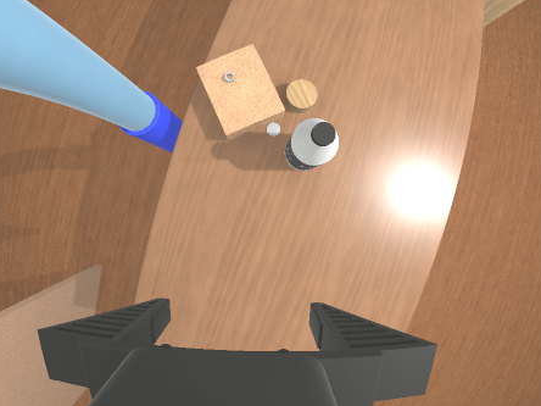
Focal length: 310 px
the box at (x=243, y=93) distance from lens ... 523 millimetres.
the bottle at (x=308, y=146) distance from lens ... 418 millimetres.
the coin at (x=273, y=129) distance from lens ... 579 millimetres.
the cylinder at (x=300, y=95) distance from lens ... 543 millimetres.
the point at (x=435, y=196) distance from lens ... 596 millimetres.
